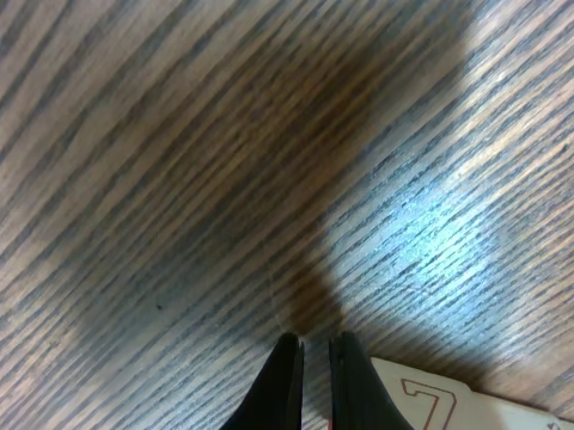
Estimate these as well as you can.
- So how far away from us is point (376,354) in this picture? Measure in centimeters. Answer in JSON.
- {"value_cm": 10.1}
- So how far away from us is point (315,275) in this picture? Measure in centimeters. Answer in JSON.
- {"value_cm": 9.1}
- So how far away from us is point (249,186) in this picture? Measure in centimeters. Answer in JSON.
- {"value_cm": 8.2}
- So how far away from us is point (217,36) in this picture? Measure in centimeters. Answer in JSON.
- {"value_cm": 6.9}
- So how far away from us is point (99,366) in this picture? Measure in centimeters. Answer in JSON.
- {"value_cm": 10.6}
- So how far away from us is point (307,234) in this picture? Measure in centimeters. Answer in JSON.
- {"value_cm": 8.6}
